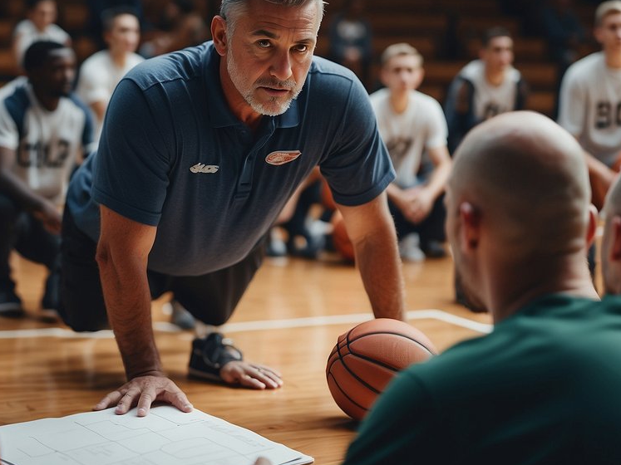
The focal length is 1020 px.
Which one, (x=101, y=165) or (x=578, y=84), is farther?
(x=578, y=84)

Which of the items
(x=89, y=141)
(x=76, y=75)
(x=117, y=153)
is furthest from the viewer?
(x=76, y=75)

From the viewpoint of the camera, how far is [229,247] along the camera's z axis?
326cm

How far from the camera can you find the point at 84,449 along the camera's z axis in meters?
2.53

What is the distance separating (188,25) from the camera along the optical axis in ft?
24.9

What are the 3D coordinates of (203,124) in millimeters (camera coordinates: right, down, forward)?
(-302, -304, 2892)

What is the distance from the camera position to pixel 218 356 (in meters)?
3.46

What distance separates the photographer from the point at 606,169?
219 inches

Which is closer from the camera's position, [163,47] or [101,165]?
[101,165]

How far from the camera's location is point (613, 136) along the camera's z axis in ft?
20.3

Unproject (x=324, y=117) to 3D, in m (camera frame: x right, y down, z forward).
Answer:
(0.04, -0.34, 3.00)

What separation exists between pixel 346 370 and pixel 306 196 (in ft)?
12.5

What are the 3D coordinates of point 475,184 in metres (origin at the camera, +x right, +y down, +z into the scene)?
(0.25, -0.07, 1.55)

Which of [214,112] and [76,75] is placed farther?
[76,75]

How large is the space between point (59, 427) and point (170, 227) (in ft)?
2.27

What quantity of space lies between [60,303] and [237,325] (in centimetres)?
90

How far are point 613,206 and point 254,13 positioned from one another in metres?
1.41

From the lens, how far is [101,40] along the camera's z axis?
9.20 metres

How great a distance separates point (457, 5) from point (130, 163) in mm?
10090

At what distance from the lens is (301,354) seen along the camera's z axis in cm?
390

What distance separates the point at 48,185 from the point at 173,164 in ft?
8.37

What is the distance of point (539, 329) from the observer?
56.2 inches

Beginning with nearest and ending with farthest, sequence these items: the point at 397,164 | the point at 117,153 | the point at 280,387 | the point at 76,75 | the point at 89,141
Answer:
the point at 117,153 < the point at 280,387 < the point at 89,141 < the point at 397,164 < the point at 76,75
